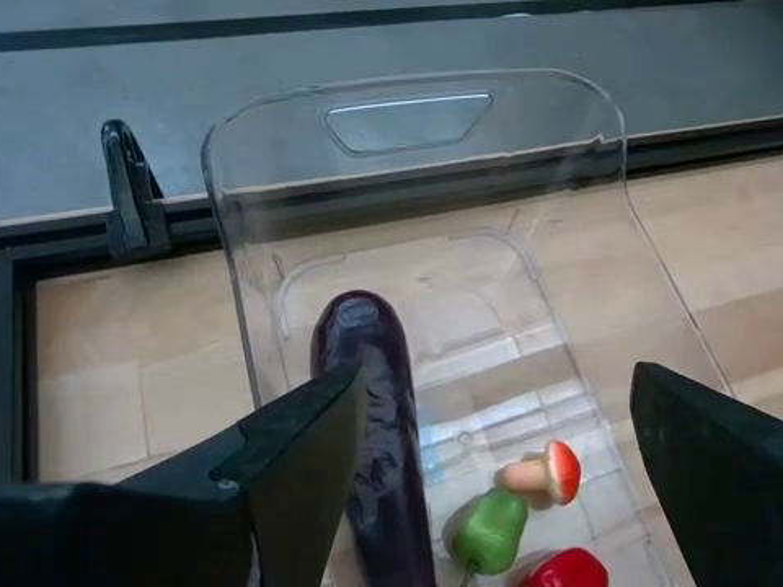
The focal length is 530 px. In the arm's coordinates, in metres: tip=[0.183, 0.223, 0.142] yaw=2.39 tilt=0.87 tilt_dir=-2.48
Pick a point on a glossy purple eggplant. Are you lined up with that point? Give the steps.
Glossy purple eggplant: at (359, 335)
Going straight down, the gripper lands at: (419, 492)
Error right in the image ≈ -0.030 m
Error up in the image ≈ 0.063 m
Image right, in the arm's axes = (cos(yaw), sin(yaw)) = (cos(2.39), sin(2.39)) = (-0.731, 0.683)
Image up, in the arm's axes = (-sin(yaw), cos(yaw)) = (-0.683, -0.731)
Move = error right × image right + error up × image up = -0.030 × (-0.731, 0.683) + 0.063 × (-0.683, -0.731) = (-0.021, -0.067) m
Goal = tip + move = (0.183, 0.223) + (-0.021, -0.067) = (0.162, 0.156) m
Length of the move = √((-0.021)² + (-0.067)²) = 0.070 m
Lined up (within 0.02 m)? 0.070 ≥ 0.02, so no
